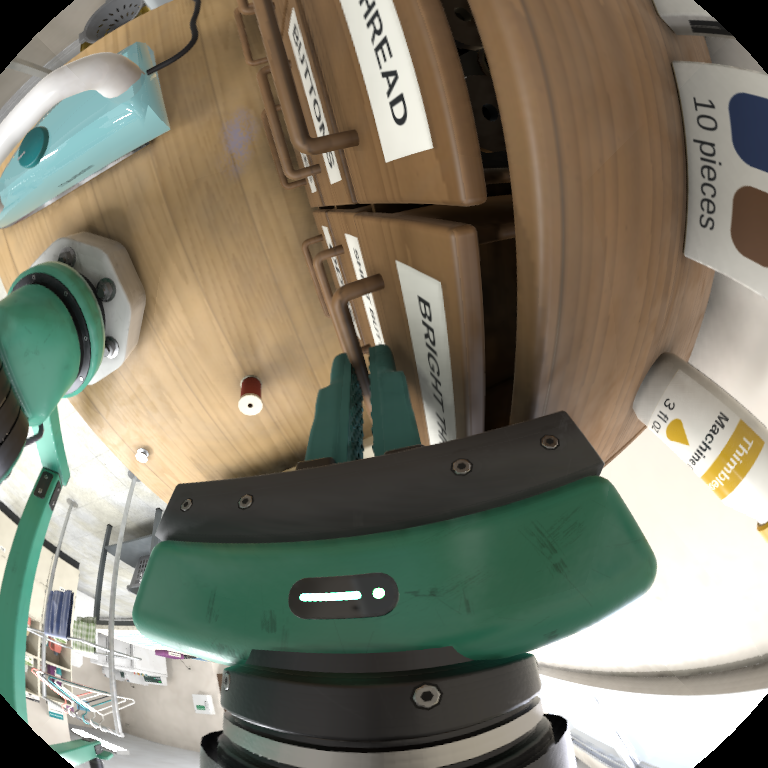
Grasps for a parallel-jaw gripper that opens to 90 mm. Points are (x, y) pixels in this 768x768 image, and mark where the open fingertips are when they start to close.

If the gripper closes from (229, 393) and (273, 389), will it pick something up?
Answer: Yes

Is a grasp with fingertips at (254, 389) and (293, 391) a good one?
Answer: No

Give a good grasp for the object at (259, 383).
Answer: [[231, 389], [270, 391]]

